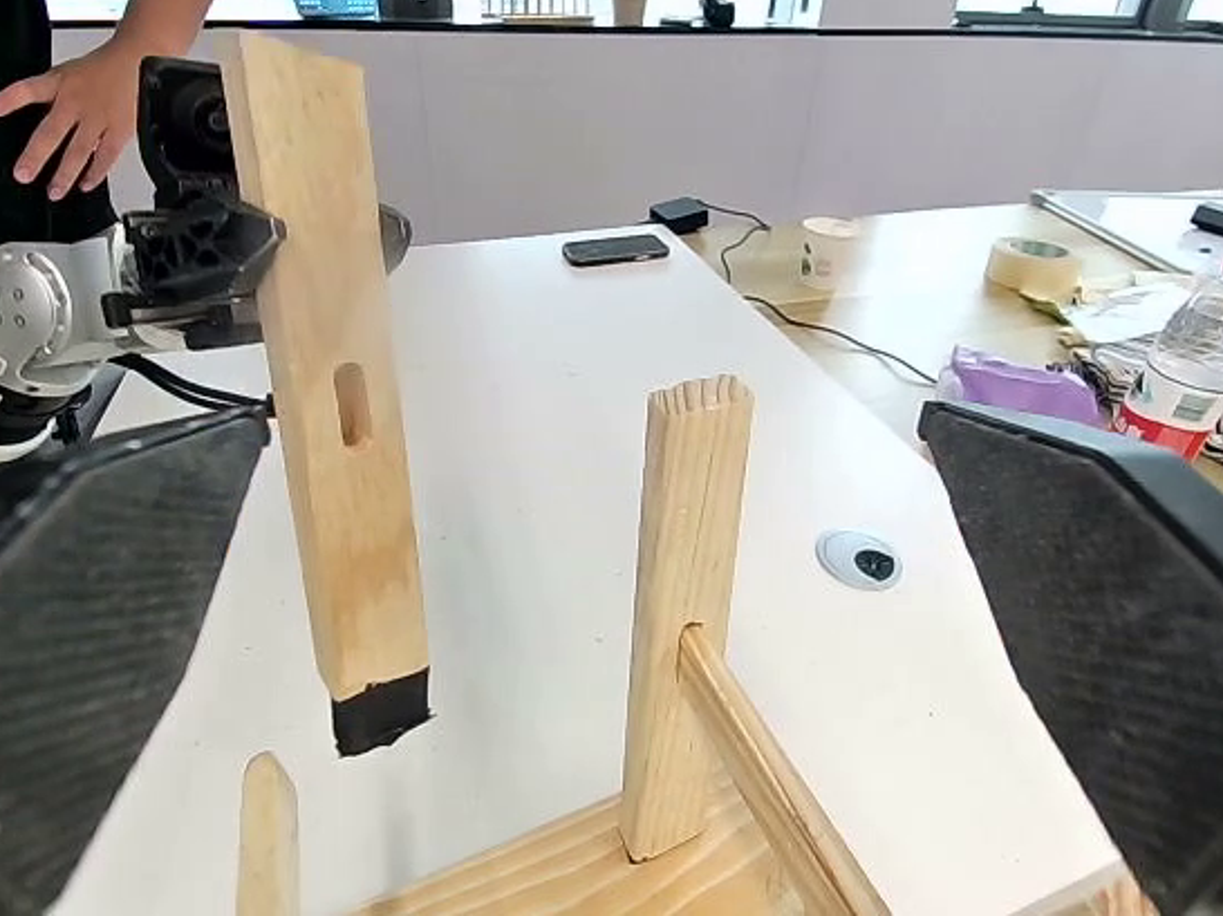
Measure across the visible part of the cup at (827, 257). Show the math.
Real span ≈ 10.7 cm
Edge pixels: (824, 292), (832, 219)
Span in pixels = √((832 − 824)² + (292 − 219)²) = 73 px
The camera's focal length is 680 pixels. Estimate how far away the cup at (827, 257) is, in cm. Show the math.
Distance from the camera = focal length × real span / span in pixels = 680 × 10.7 / 73 = 99.7 cm
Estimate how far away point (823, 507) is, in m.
0.550
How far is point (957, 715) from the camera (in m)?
0.398
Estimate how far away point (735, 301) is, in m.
0.897
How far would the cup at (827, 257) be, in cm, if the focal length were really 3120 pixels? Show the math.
Distance from the camera = focal length × real span / span in pixels = 3120 × 10.7 / 73 = 457.3 cm
